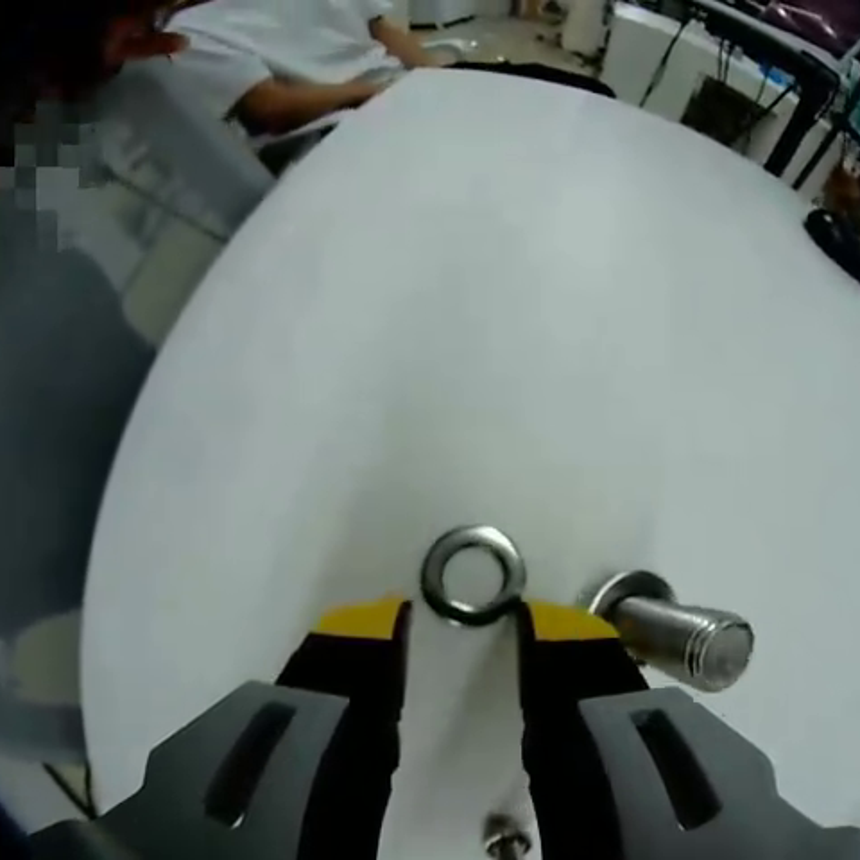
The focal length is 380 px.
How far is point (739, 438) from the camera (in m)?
0.134
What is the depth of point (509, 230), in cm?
16.8
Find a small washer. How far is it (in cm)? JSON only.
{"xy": [490, 538], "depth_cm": 12.6}
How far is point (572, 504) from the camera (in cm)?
12.9
